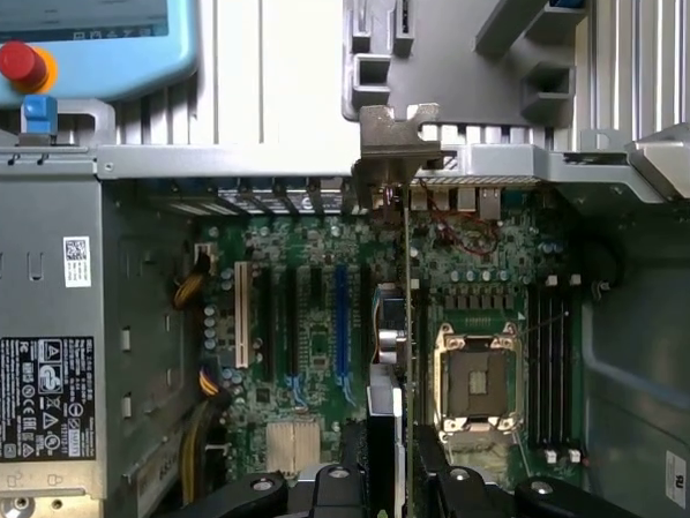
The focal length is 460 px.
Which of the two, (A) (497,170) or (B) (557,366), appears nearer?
(A) (497,170)

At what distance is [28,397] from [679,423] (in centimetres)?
36.7

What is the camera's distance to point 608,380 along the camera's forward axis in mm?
351

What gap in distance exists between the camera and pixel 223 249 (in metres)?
0.380

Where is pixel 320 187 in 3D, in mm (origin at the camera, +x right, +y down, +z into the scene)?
(-15, -42, 272)

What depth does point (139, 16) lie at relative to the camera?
14.30 inches

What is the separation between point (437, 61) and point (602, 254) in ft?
0.705

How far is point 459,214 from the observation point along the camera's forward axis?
1.240 feet

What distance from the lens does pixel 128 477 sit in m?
0.253

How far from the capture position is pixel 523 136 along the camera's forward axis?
40.9 centimetres

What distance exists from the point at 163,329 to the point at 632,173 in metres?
0.310

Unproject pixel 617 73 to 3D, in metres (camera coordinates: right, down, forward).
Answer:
(0.250, -0.170, 0.410)

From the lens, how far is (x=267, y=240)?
38.2 centimetres

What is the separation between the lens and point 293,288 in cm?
37.7

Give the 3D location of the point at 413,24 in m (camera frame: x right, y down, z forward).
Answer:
(0.057, -0.194, 0.376)

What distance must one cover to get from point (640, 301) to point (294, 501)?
11.86 inches

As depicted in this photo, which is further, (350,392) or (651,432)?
(350,392)

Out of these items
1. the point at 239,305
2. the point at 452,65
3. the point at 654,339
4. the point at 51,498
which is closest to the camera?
the point at 51,498

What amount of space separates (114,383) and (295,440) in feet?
0.579

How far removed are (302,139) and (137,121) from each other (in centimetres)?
14.5

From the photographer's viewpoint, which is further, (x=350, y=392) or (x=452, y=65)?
(x=452, y=65)

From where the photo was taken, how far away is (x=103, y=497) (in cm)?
23.3

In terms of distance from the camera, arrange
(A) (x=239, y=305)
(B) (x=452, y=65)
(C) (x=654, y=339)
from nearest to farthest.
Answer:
1. (C) (x=654, y=339)
2. (A) (x=239, y=305)
3. (B) (x=452, y=65)
